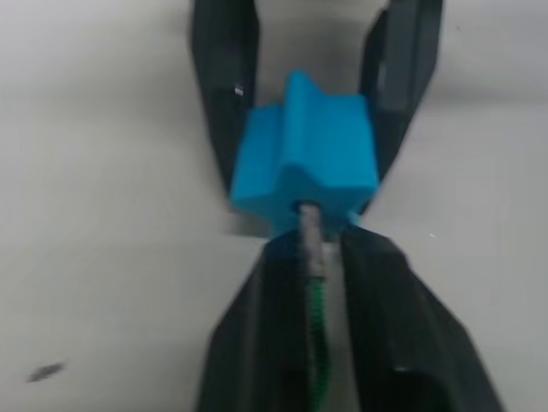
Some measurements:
Point (202,87) appears at a camera distance of 4.0 inches.
Point (236,179) appears at a camera distance of 3.8 inches.
Point (335,213) appears at a camera distance of 3.7 inches.
Point (372,150) appears at a camera distance of 3.7 inches.
Point (218,170) appears at a camera distance of 4.6 inches.
